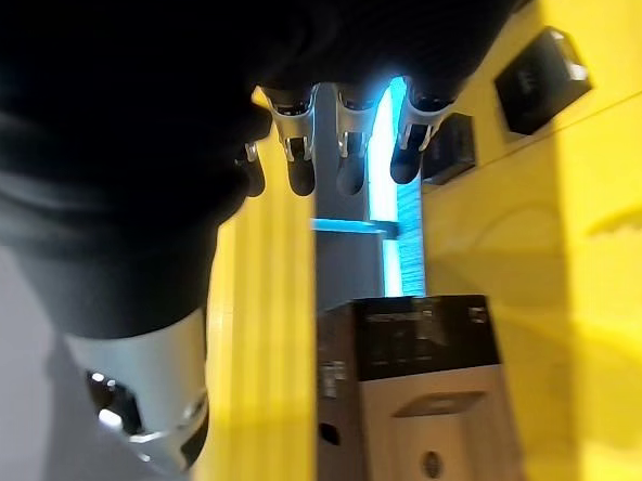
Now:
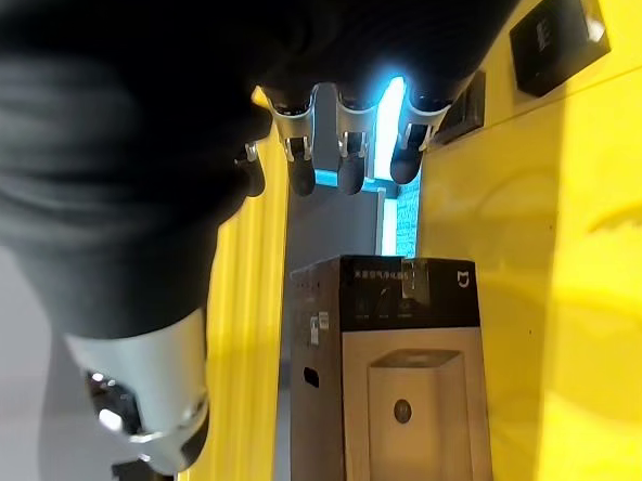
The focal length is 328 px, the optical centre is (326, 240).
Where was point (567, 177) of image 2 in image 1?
[567, 208]
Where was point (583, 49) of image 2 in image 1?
[568, 87]
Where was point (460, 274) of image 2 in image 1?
[474, 310]
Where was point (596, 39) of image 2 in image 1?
[579, 78]
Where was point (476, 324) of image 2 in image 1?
[498, 361]
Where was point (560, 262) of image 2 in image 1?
[573, 292]
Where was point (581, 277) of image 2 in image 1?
[597, 306]
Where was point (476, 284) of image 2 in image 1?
[492, 318]
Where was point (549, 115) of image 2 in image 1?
[540, 151]
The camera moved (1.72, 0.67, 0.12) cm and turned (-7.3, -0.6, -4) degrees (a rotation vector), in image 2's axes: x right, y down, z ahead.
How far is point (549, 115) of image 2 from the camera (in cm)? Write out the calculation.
In image 1: (540, 151)
Lens distortion: small
Corrected for the turn = (540, 151) rotated by (7.3, 0.6, 4) degrees = (561, 120)
Disparity in x = 561 - 549 = 12 px
Pixels from centre = 561 - 326 = 235 px
Depth = (focal length * move right - pixels from centre * move ahead) / disparity = (328 * 1.72 - 235 * 0.12) / 12 = (564.16 - 28.2) / 12 = 535.96 / 12 = 44.7 cm
